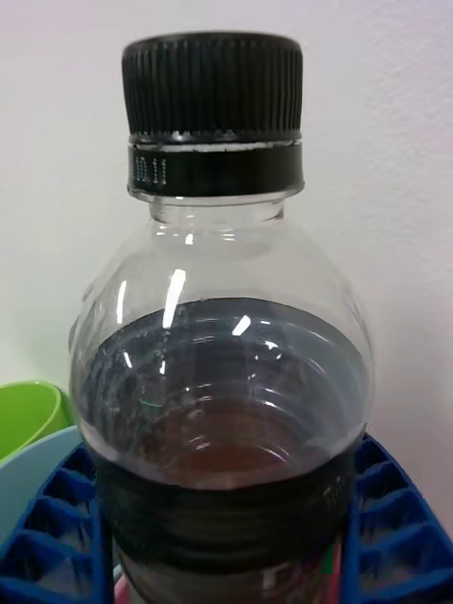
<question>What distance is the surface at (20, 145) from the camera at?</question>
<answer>I'd estimate 33.3 centimeters.</answer>
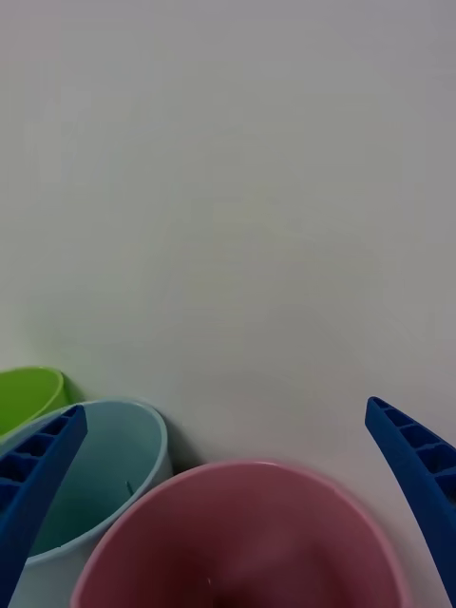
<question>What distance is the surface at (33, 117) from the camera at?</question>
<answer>I'd estimate 29.5 centimeters.</answer>
